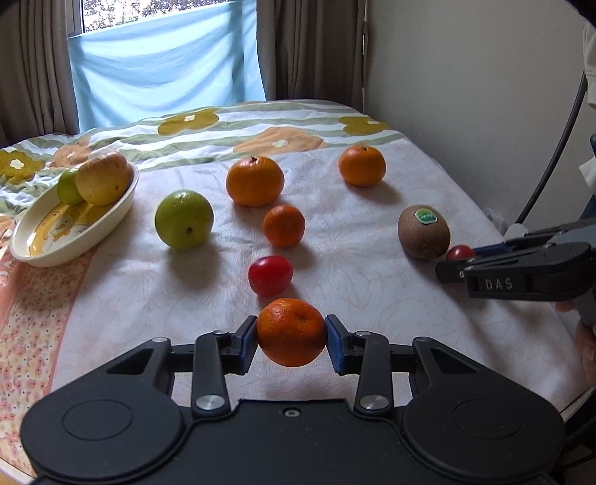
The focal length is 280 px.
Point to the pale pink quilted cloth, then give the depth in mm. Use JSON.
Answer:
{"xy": [373, 261], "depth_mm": 234}

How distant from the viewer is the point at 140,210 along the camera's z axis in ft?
0.934

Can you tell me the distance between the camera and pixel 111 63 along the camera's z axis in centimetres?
98.8

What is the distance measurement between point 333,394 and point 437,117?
1.066 metres

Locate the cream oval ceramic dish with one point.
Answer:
[45,246]

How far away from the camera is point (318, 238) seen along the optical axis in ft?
0.835

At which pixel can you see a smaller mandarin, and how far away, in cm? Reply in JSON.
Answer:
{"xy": [284, 226], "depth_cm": 23.0}

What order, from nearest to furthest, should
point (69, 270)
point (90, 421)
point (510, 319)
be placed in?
point (90, 421) → point (510, 319) → point (69, 270)

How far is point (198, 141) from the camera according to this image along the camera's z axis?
2.800 feet

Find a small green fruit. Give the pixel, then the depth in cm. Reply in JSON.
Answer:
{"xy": [68, 187], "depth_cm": 26.5}

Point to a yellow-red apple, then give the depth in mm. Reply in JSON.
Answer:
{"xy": [102, 178], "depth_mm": 254}

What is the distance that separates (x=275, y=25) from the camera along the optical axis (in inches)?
40.17

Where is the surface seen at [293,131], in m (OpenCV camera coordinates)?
(0.004, -0.433, 0.871)

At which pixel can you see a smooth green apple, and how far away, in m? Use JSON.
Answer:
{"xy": [183, 219], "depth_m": 0.218}

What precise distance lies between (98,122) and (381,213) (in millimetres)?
1714

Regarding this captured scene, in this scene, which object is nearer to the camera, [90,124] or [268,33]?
[268,33]

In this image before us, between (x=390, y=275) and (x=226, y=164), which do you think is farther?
(x=226, y=164)

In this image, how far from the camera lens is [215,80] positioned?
127.6cm

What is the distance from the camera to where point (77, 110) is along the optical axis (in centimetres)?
107.0

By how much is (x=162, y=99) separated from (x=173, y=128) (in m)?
0.556

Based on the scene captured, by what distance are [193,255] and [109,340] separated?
0.344 ft

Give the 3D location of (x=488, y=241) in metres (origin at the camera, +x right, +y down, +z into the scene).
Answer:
(0.212, -0.019, 0.246)

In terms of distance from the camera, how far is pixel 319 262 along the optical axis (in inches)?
9.20
